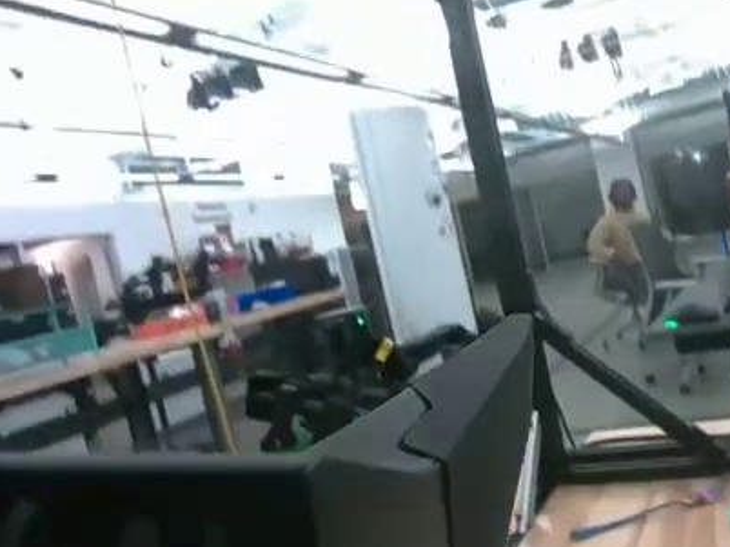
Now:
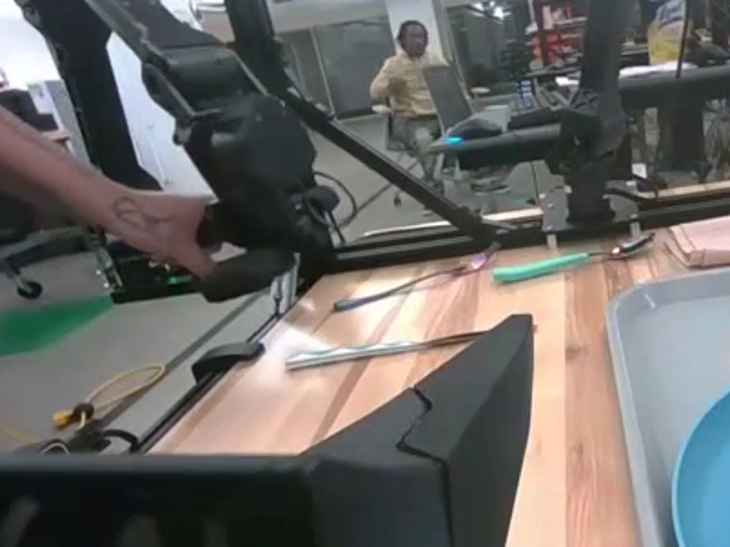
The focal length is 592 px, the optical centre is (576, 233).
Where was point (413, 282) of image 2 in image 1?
[645, 512]
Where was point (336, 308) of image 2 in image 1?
[573, 535]
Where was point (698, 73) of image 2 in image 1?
out of view
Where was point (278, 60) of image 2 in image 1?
[528, 286]
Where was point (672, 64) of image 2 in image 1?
out of view
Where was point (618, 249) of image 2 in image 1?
out of view
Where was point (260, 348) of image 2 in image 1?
out of view
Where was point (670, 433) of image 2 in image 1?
out of view
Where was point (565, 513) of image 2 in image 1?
out of view
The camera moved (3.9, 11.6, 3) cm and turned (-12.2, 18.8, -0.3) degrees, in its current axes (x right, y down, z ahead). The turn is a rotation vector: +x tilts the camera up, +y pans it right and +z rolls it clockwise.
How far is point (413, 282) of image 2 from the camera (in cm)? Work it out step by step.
Same point in image 1: (645, 512)
Lens distortion: small
With the camera's turn undone = (645, 512) rotated by (12.2, -18.8, 0.3) degrees = (449, 372)
Disparity in y = 372 - 282 = 90 px
Pixels from centre = 372 - 233 = 139 px
Depth = (focal length · move down - pixels from centre · move ahead) / disparity = (592 · 11.6 - 139 · 3) / 90 = (6867.2 - 417) / 90 = 6450.2 / 90 = 71.7 cm
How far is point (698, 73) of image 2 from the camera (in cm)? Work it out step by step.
Same point in image 1: out of view, so can't triangulate
Estimated depth ≈ 133.4 cm
